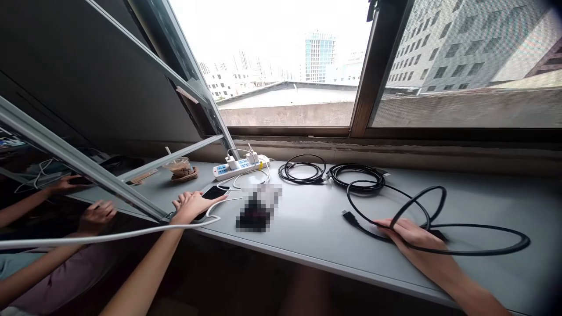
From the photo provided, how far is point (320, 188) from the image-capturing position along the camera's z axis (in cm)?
43.1

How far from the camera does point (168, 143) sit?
0.871m

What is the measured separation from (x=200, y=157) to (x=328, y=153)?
64.5 cm

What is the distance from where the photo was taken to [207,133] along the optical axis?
76.6 cm

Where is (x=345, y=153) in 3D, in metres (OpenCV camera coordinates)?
(0.258, -0.026, 0.546)

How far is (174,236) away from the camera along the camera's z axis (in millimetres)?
268

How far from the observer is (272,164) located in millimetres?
580

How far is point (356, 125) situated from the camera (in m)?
0.479

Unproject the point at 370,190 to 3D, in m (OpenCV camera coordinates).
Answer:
(0.256, 0.119, 0.392)

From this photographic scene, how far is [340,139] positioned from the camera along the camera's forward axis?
0.530 m

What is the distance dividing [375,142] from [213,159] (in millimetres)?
754

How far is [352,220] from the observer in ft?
1.038

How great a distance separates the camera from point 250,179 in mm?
498

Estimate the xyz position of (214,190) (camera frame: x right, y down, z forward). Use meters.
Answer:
(-0.226, 0.146, 0.471)
